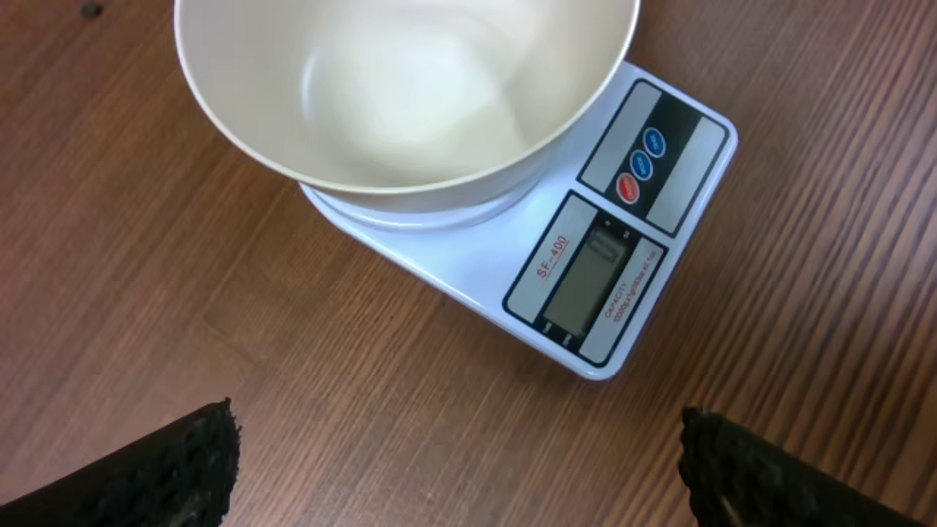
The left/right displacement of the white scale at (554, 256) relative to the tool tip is 0.04 metres right.
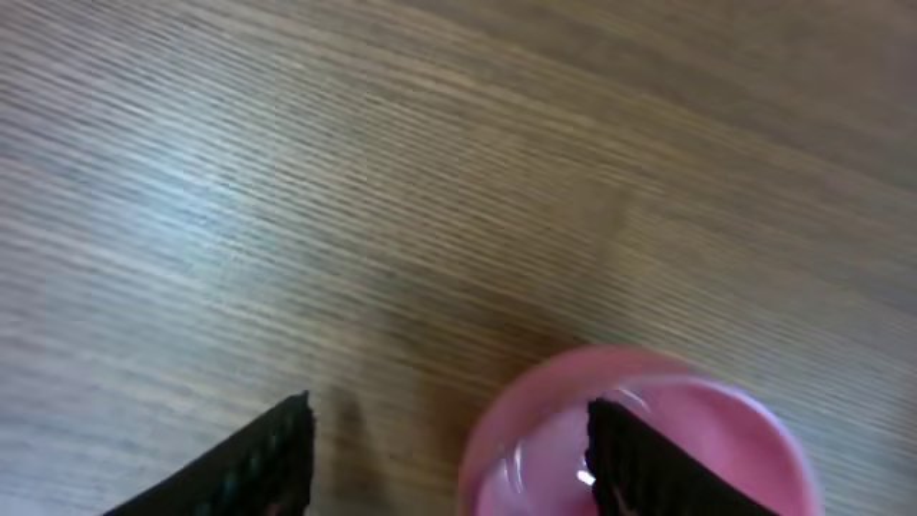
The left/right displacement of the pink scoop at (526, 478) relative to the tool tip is 0.02 metres right.
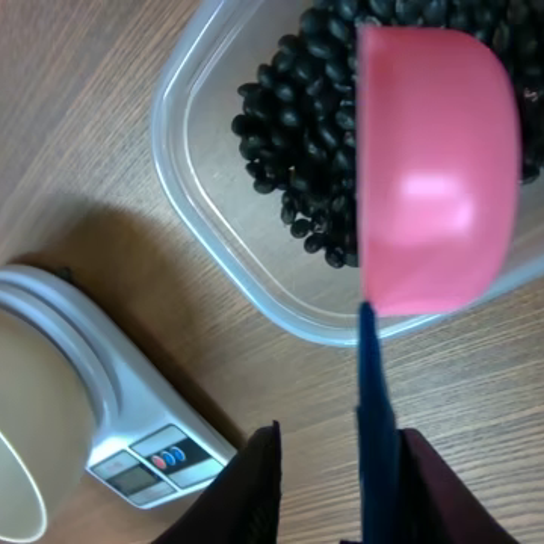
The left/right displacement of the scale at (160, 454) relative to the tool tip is 0.13 metres left.
